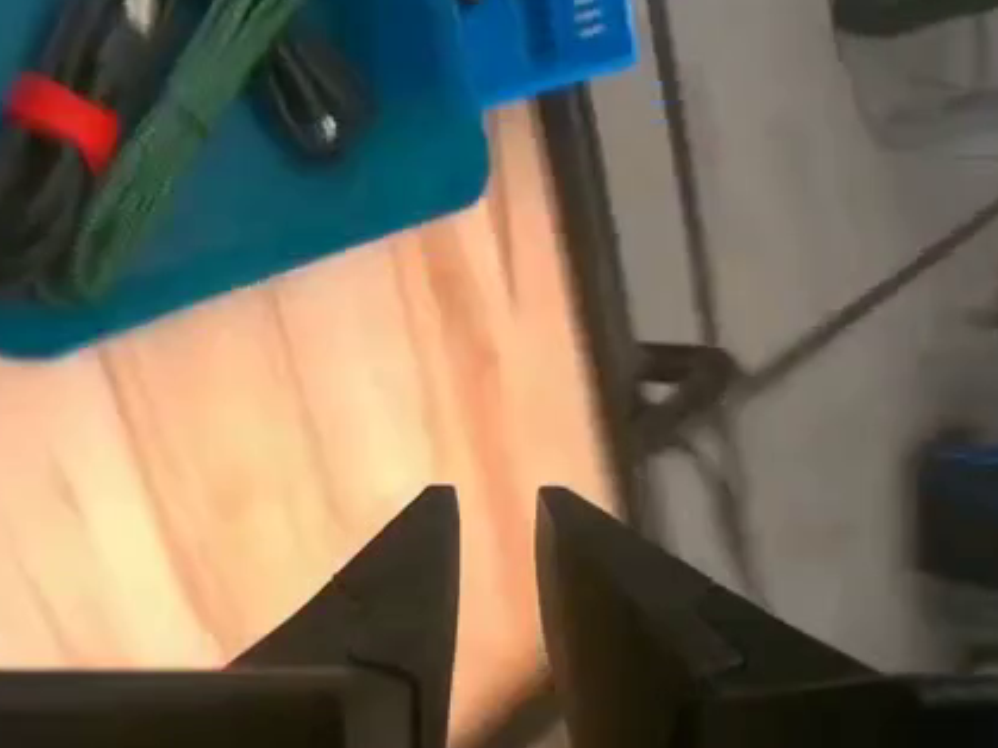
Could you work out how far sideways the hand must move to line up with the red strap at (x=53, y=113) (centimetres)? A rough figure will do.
12 cm left
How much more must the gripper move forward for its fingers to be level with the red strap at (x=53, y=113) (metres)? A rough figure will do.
0.15 m
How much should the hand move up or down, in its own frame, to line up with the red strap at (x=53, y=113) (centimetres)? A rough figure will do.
5 cm up
